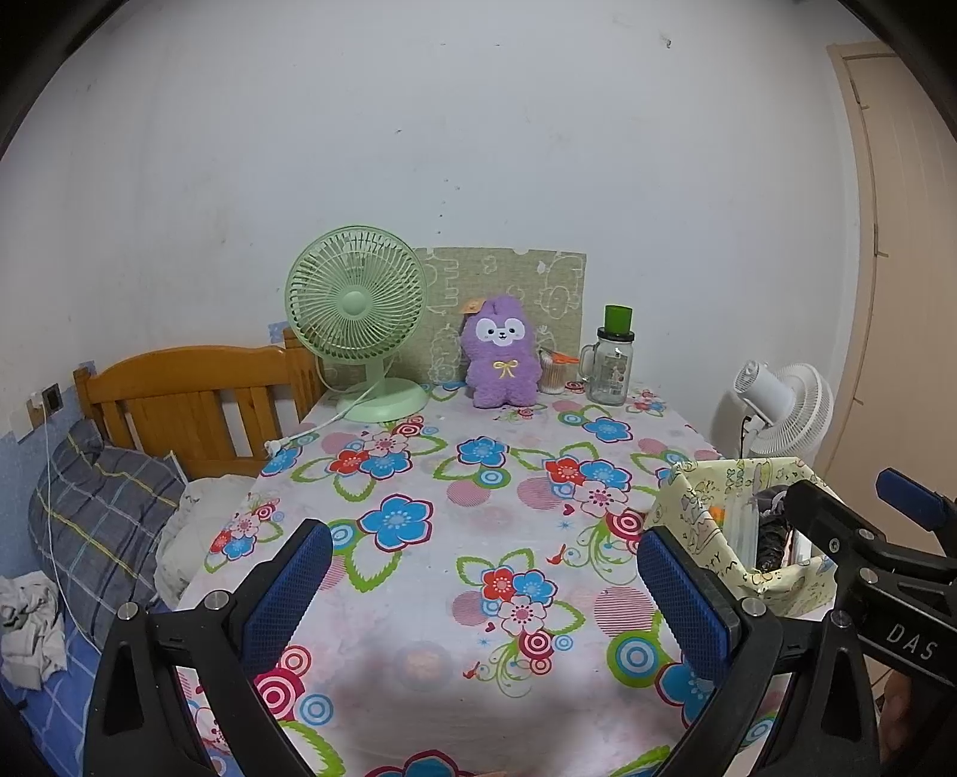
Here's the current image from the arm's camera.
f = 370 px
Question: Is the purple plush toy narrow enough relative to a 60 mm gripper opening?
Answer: no

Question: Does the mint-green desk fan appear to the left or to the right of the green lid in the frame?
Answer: left

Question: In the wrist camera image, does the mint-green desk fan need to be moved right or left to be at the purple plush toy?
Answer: right

